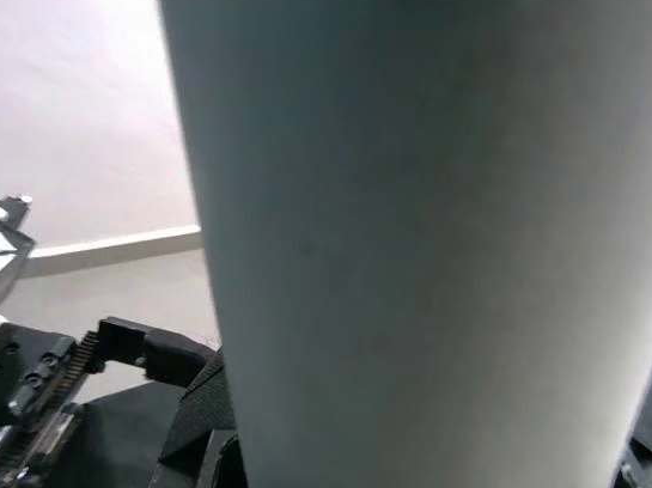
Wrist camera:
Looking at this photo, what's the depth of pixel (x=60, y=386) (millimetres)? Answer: 186 millimetres
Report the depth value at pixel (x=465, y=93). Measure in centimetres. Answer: 3.7 centimetres
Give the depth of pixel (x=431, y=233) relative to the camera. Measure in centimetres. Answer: 4.2 centimetres
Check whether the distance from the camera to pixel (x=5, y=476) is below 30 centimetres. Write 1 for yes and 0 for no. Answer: 1
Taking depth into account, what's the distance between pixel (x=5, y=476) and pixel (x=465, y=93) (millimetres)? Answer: 180 millimetres
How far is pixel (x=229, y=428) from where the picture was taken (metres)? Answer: 0.067 metres
